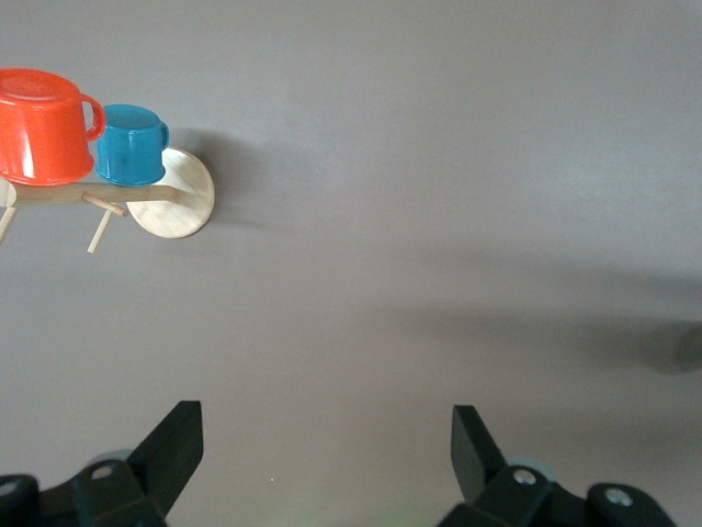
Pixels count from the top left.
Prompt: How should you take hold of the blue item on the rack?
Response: Grip it gently by its handle or sides, and avoid bumping its neighbour.

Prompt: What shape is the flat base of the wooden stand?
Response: A round disc.

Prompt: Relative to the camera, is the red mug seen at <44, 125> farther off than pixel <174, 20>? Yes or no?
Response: No.

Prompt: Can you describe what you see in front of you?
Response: Two mugs, one red-orange and one blue, are upside down on a wooden rack with pegs and a round base, at the upper left. Most of the rest is a plain grey surface with soft shadows and a dark round object at the right edge. Your two black gripper fingers show along the bottom.

